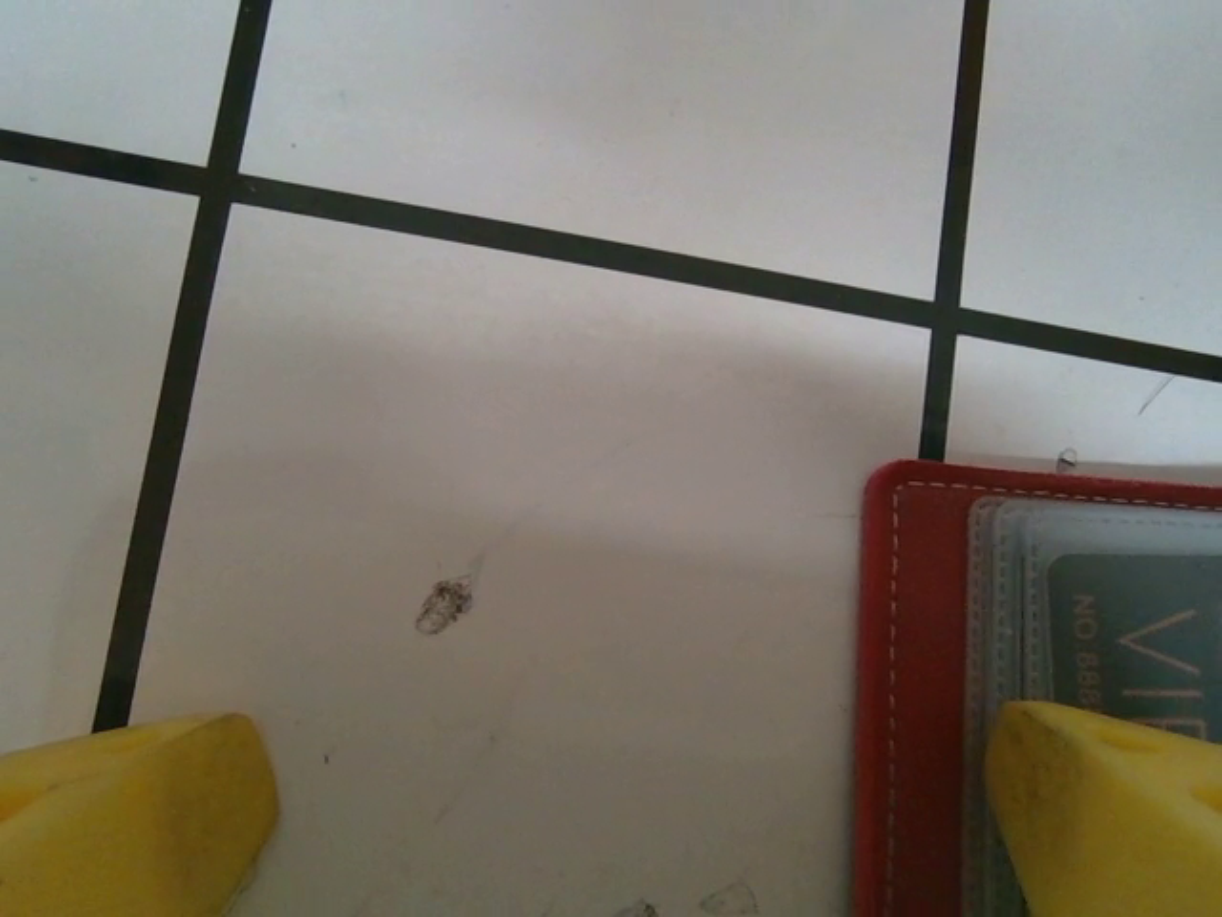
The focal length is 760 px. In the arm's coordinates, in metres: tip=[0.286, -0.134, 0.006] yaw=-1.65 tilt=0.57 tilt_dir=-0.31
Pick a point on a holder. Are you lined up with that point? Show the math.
Holder: pixel (917, 688)
Going straight down, the gripper lands at: (614, 731)
Offset right in the image: about 0.039 m
Offset up in the image: about 0.005 m
Image right, in the arm's axes = (cos(yaw), sin(yaw)) = (cos(-1.65), sin(-1.65)) = (-0.079, -0.997)
Image up, in the arm's axes = (-sin(yaw), cos(yaw)) = (0.997, -0.079)
Move = offset right * image right + offset up * image up = 0.039 * (-0.079, -0.997) + 0.005 * (0.997, -0.079) = (0.002, -0.039) m
New position = tip + move = (0.286, -0.134) + (0.002, -0.039) = (0.288, -0.173) m
Length of the move = sqrt(0.002^2 + (-0.039)^2) = 0.039 m
Lined up (within 0.02 m)? 0.039 >= 0.02, so no
